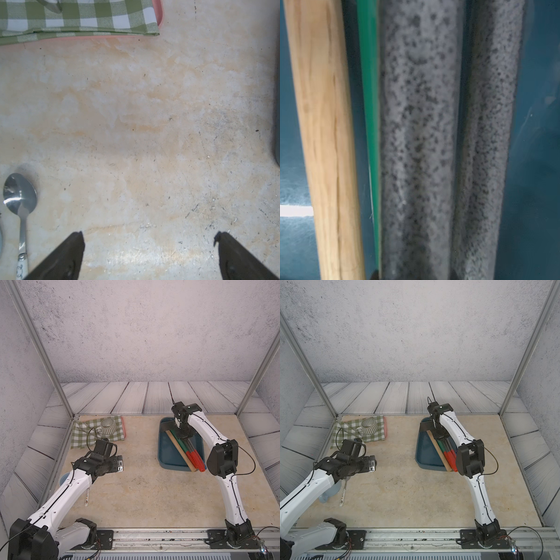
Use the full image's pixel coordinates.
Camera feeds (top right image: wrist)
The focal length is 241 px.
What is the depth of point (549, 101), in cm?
18.0
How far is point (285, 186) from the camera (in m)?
0.168
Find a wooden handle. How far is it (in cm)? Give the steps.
Pixel: (321, 131)
Edge pixels: (302, 147), (354, 140)
Apparent span = sqrt((354 - 302)^2 + (147 - 140)^2) = 52 px
Actual span: about 2.4 cm
Distance from the camera = focal length * actual span / apparent span = 241 * 2.4 / 52 = 11.1 cm
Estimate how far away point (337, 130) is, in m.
0.113
